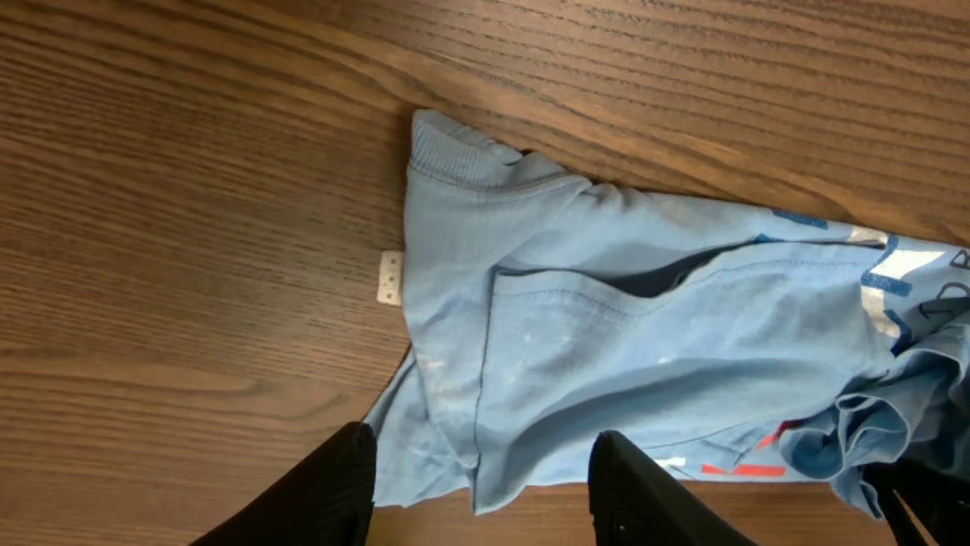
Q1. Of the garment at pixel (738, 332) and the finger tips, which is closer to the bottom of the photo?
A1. The finger tips are nearer the bottom of the photo than the garment at pixel (738, 332).

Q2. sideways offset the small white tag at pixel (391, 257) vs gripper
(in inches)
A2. The left/right displacement of the small white tag at pixel (391, 257) relative to the tool tip is 1.6 in left.

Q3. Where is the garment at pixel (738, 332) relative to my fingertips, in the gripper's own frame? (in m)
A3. In the tool frame, the offset from the fingertips to the garment at pixel (738, 332) is 0.120 m right, 0.054 m down and 0.125 m forward.

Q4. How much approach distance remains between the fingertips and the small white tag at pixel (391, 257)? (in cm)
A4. Only counting the approach direction, the small white tag at pixel (391, 257) is forward of the fingertip plane by 12.2 cm.

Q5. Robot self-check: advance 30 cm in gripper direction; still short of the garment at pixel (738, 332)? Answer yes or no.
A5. No.

